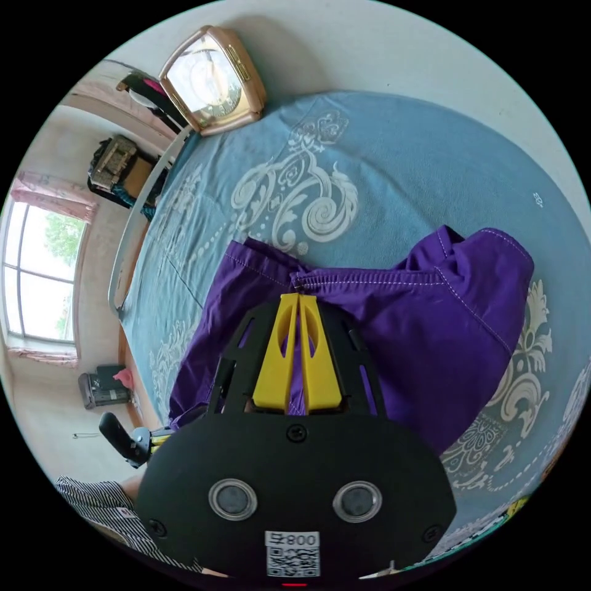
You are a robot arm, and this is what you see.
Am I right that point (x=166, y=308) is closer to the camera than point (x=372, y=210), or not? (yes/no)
no

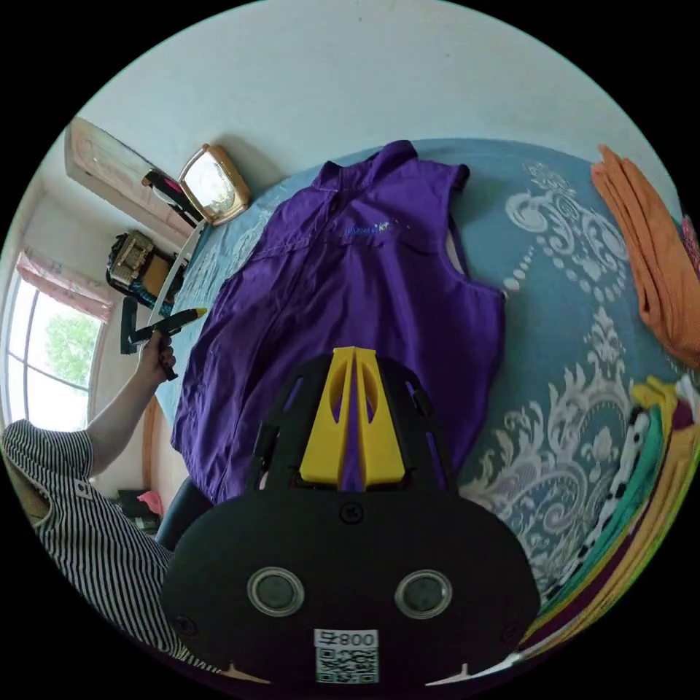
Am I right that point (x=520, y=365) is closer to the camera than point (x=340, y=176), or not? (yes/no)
yes

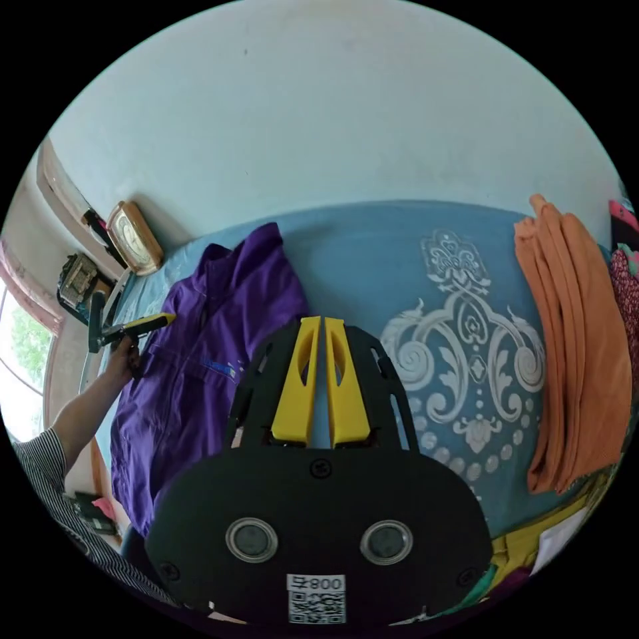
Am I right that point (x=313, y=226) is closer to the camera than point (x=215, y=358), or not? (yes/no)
no

